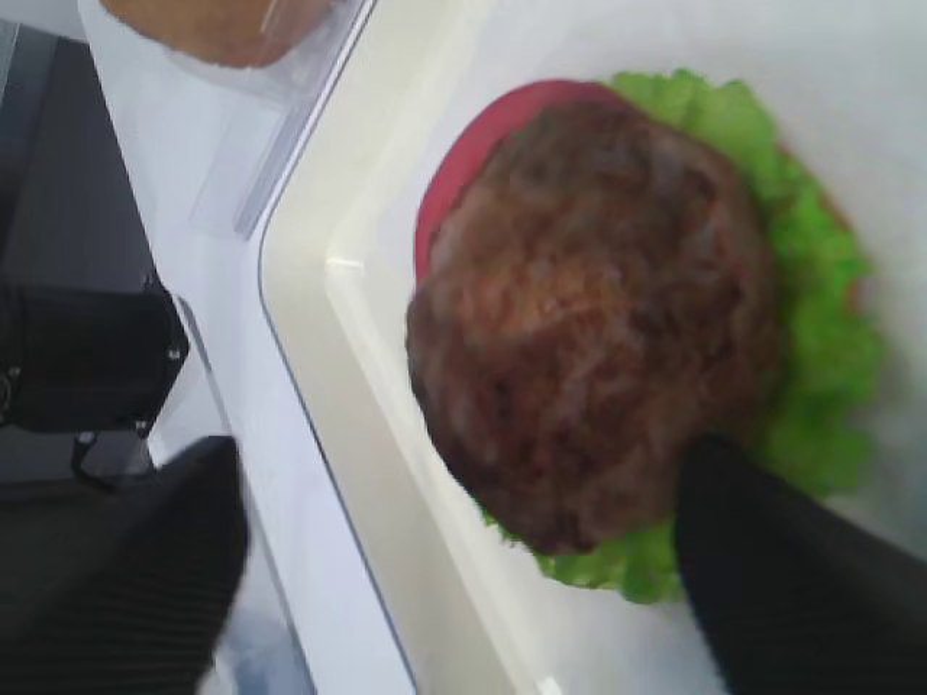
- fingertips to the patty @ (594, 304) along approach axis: 24 millimetres
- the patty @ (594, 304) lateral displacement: right 25 millimetres
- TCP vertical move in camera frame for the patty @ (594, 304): up
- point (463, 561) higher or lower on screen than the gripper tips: lower
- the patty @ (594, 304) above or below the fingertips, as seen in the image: above
